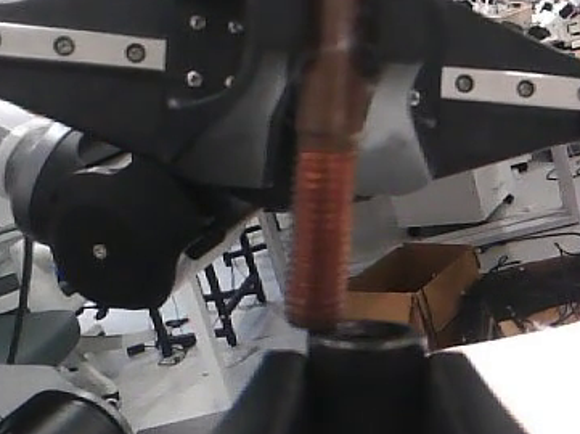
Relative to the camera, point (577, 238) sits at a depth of 2638 mm.
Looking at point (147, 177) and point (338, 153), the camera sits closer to point (338, 153).
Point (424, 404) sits 110 mm from the camera.
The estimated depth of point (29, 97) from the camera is 187 mm.
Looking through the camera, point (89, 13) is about 186 mm away.
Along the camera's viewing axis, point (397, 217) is 3306 mm out.
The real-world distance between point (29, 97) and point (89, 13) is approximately 23 mm.
